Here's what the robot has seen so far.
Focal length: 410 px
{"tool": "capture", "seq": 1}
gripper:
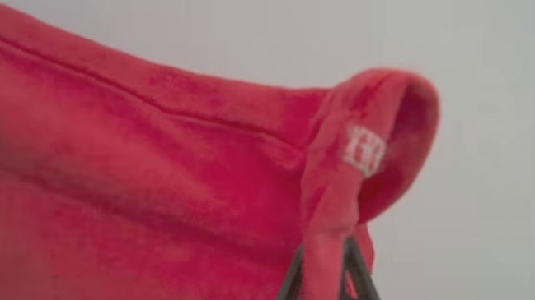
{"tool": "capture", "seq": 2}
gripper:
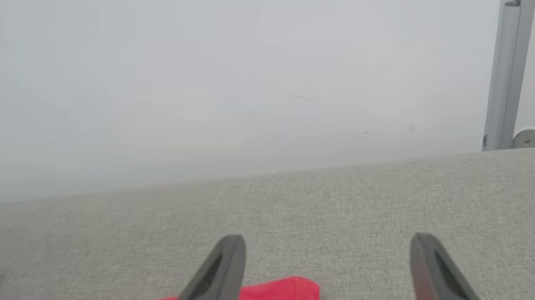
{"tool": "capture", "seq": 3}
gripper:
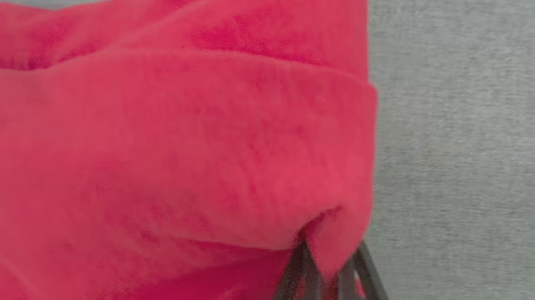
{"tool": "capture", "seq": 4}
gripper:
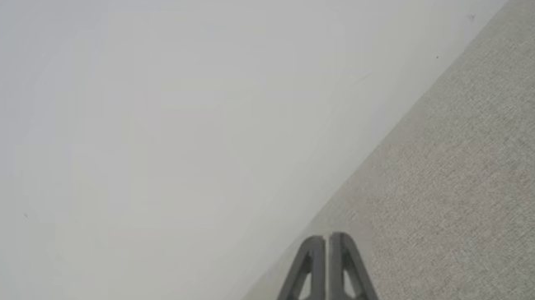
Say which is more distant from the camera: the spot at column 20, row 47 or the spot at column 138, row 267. The spot at column 138, row 267
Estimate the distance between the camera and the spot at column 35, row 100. Approx. 632 millimetres
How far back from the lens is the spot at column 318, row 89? Approx. 601 millimetres
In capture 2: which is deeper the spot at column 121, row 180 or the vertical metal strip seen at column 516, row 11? The spot at column 121, row 180
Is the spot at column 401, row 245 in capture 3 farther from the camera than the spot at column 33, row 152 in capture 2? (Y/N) N
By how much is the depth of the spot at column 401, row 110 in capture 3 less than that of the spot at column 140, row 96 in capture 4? 452 millimetres
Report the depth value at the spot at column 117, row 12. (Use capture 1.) Approx. 302 millimetres
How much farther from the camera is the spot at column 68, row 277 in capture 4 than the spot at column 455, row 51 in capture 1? 461 millimetres
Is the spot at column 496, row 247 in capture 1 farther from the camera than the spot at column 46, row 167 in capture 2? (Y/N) N
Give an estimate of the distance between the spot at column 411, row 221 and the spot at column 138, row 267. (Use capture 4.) Approx. 571 millimetres
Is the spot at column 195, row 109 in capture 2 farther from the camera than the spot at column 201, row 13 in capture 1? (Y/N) Y
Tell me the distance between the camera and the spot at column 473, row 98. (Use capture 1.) Approx. 278 millimetres
